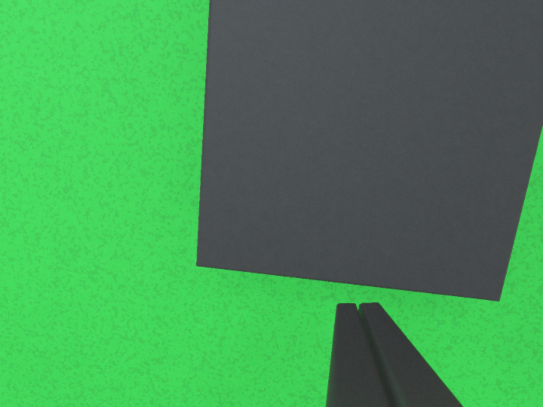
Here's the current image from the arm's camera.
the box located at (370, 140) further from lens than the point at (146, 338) Nope.
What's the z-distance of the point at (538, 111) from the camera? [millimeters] The camera is 88mm from the point at (538, 111).
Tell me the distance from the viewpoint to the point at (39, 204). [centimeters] The camera is 13.3cm from the point at (39, 204).
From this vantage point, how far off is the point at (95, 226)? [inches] Looks like 5.2in.
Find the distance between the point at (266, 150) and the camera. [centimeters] About 9.5cm from the camera.
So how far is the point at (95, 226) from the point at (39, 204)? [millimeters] Straight line: 19mm.
